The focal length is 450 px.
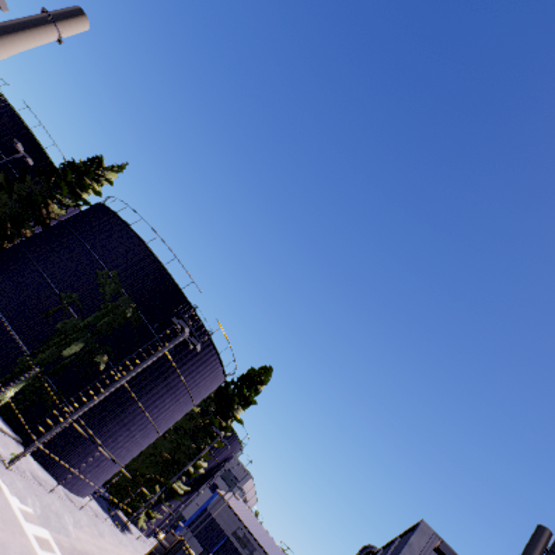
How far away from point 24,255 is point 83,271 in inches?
182

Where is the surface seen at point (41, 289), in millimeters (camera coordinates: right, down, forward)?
(-14768, 478, 30753)

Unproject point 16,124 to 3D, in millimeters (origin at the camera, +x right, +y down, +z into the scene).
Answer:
(-23004, -14021, 41875)

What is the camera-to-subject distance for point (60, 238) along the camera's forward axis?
110 feet

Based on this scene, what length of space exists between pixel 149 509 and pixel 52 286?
21.7 m

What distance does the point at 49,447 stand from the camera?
29747mm

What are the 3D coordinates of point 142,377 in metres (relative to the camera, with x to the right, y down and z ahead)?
(-8.75, 6.40, 31.99)

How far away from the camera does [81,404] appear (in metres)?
30.2

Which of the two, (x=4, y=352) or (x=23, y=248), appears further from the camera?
(x=23, y=248)

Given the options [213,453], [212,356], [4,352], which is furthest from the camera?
[213,453]

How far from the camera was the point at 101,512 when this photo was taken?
3739cm

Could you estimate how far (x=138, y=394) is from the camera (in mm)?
32206

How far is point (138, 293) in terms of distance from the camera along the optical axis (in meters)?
31.8

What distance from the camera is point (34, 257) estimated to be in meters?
32.4

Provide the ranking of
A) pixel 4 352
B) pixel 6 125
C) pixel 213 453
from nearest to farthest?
pixel 4 352 < pixel 6 125 < pixel 213 453

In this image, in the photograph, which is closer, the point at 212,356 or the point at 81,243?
the point at 81,243

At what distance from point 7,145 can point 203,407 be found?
1175 inches

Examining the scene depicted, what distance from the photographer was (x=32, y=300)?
99.6 ft

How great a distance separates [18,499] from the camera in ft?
74.0

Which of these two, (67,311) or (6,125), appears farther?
(6,125)

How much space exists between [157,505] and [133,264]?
28.4m

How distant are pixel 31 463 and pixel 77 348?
21.4 ft

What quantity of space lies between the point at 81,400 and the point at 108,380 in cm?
176
